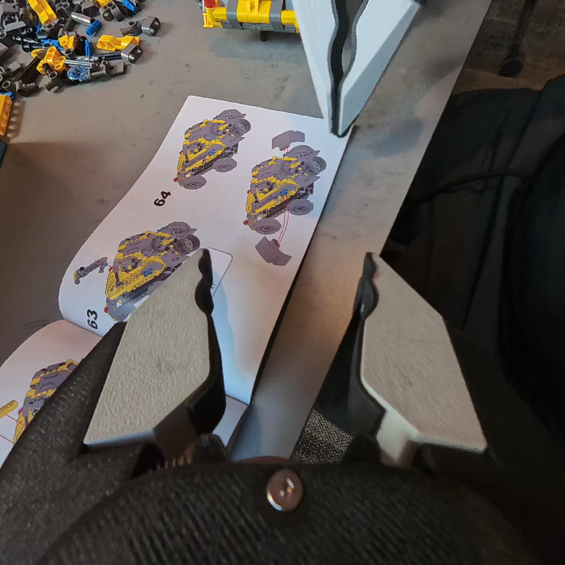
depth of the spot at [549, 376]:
196 mm
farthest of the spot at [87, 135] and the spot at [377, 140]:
the spot at [87, 135]
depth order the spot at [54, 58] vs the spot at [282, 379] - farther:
the spot at [54, 58]
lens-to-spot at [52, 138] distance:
235 mm
